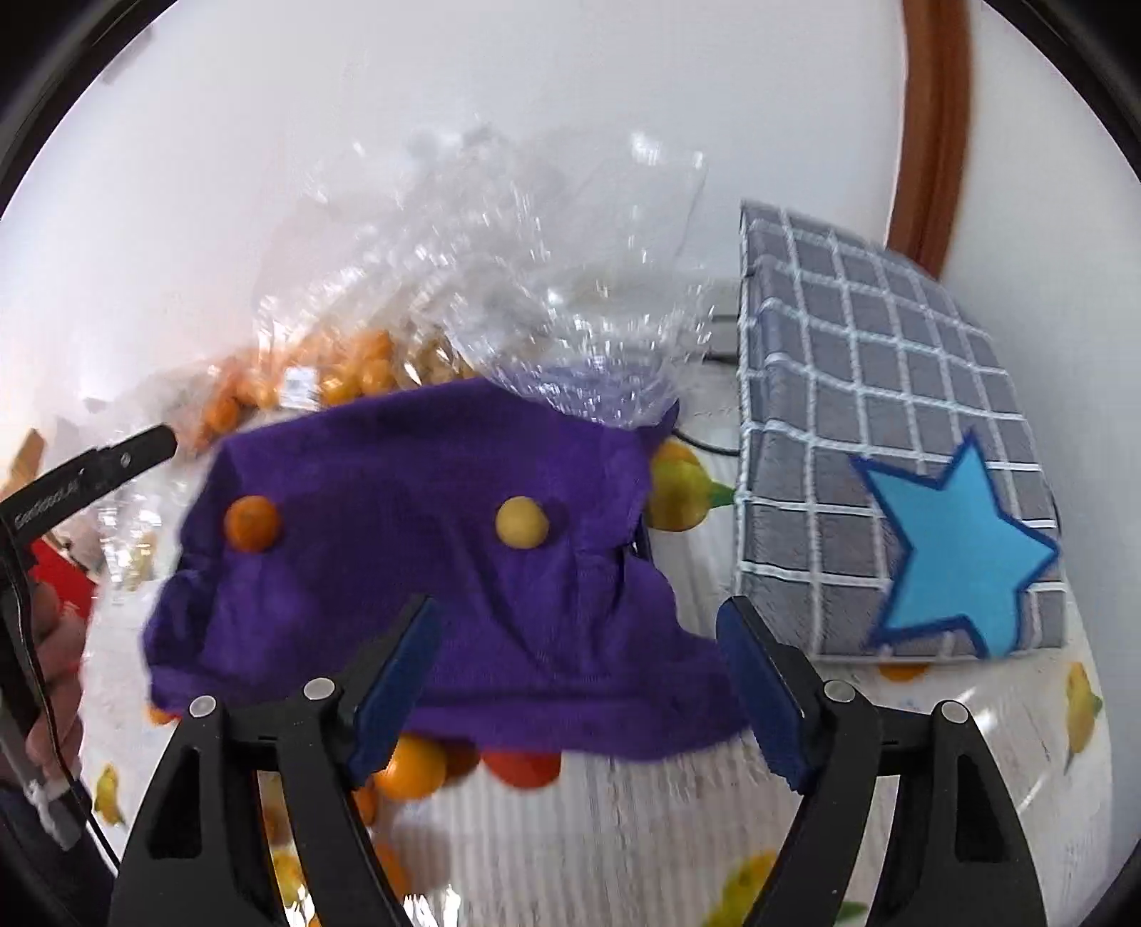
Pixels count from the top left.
Is the yellow-green fruit located at column 520, row 523 too wide to go between the gripper's fingers at their full opening of 6 centimetres? No.
Measured from the camera's view, what's the offset of the yellow-green fruit located at column 520, row 523 from the purple towel located at column 568, row 648 in left/right, up/down and forward/back? (Unit: cm) Left 2.5 centimetres, then up 5.8 centimetres, then forward 2.4 centimetres.
